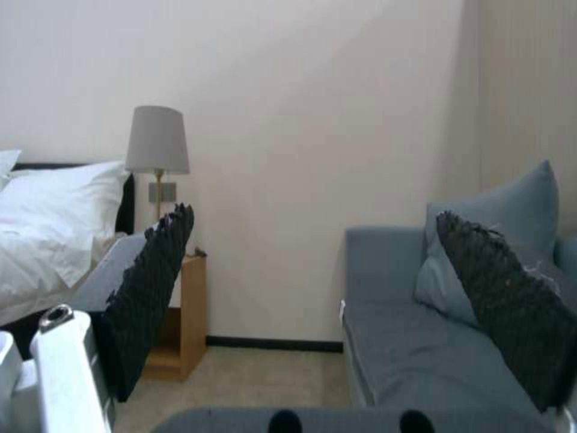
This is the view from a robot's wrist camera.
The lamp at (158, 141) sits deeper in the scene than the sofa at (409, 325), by 29 cm.
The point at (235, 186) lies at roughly 178 cm from the camera.
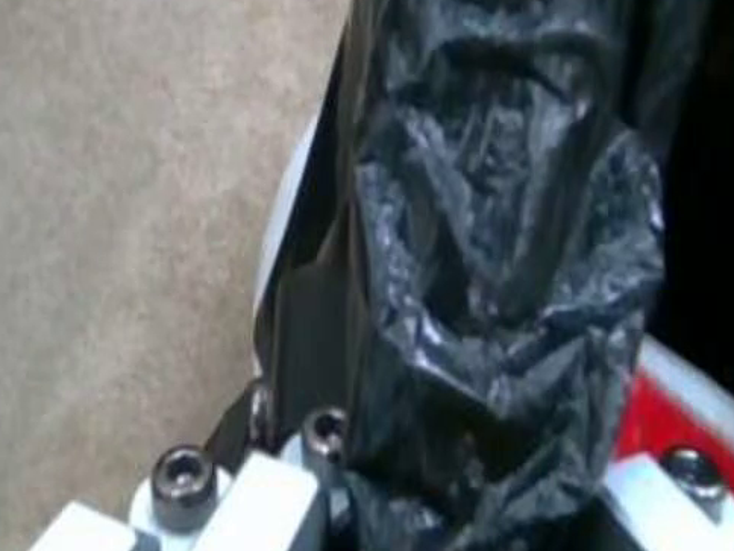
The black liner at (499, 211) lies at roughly 8 cm from the camera.
